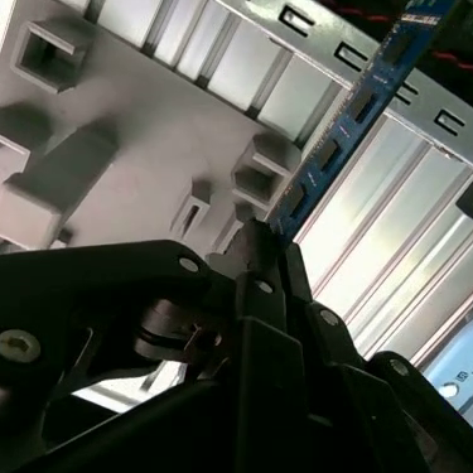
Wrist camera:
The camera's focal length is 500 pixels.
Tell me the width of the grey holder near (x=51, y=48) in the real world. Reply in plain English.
To grasp the grey holder near (x=51, y=48), the gripper must open about 1.6 inches.
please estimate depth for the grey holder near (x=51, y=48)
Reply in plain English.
The distance between the camera and the grey holder near (x=51, y=48) comes out to 12.0 inches.
